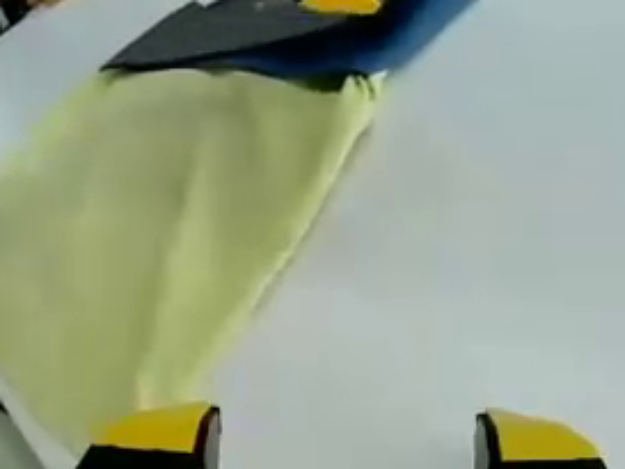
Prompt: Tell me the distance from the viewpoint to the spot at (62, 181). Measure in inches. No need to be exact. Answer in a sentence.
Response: The z-distance from the camera to the spot at (62, 181) is 12 in.

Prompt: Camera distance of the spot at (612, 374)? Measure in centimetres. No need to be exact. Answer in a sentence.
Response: From the viewpoint of this photo, the spot at (612, 374) is 11 cm away.

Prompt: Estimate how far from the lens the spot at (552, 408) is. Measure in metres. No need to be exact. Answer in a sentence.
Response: Measured from the camera, the spot at (552, 408) is 0.12 m away.

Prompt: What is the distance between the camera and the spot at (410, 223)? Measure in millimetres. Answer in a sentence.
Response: The camera is separated from the spot at (410, 223) by 182 mm.

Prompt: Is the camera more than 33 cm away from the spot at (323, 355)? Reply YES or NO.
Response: NO.

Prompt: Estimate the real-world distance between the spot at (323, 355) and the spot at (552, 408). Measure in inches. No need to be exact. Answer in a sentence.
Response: Between the spot at (323, 355) and the spot at (552, 408), the distance is 3 in.

